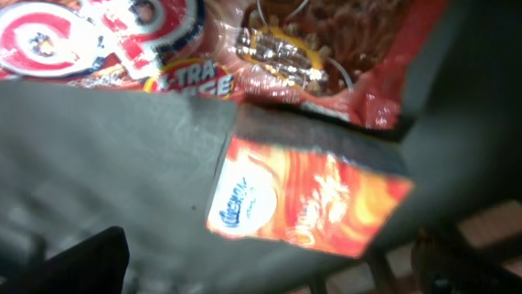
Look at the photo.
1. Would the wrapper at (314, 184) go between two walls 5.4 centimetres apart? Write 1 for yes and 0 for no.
0
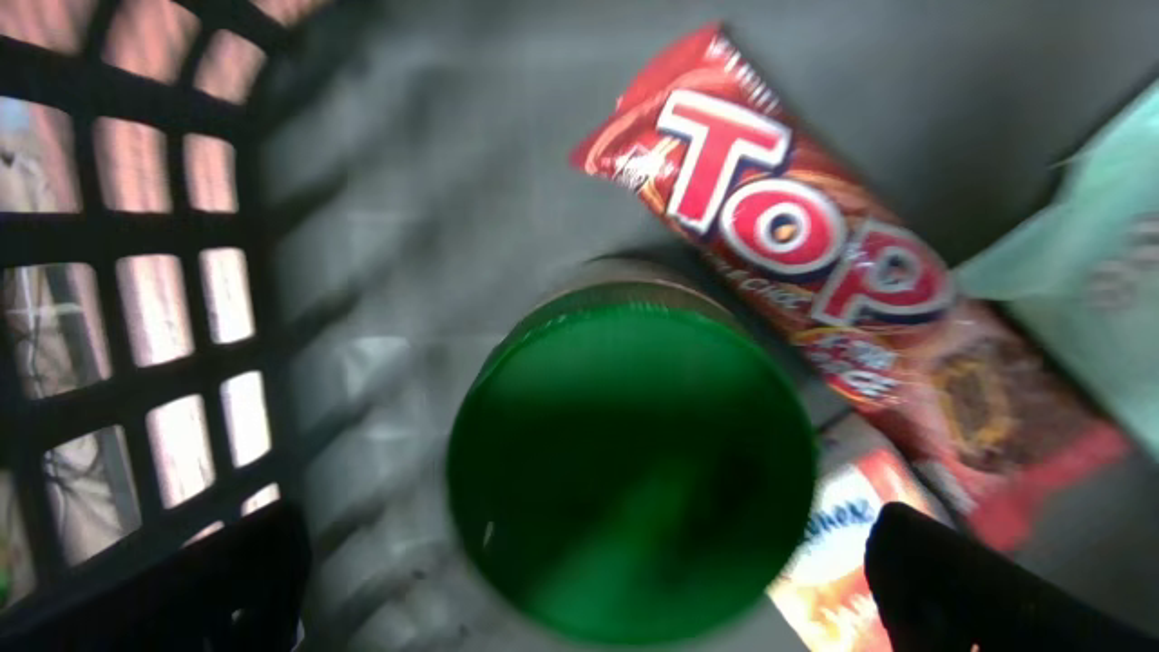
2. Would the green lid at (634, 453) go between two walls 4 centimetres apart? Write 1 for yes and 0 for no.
0
